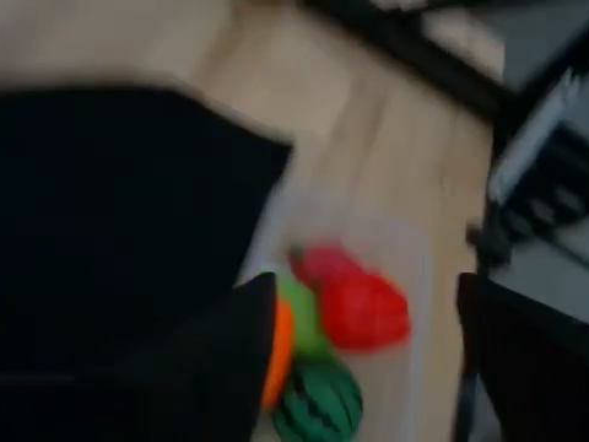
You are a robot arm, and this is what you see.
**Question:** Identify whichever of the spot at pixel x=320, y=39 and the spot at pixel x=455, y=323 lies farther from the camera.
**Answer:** the spot at pixel x=320, y=39

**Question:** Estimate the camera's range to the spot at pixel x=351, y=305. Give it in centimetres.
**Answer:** 25.8 cm

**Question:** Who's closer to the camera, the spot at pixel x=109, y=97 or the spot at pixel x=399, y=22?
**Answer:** the spot at pixel x=109, y=97

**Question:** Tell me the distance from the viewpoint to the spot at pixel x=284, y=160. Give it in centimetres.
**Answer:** 38.7 cm

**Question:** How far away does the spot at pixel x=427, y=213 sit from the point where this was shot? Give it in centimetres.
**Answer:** 42.6 cm

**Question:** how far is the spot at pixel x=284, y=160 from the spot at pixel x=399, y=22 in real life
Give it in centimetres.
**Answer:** 25.7 cm

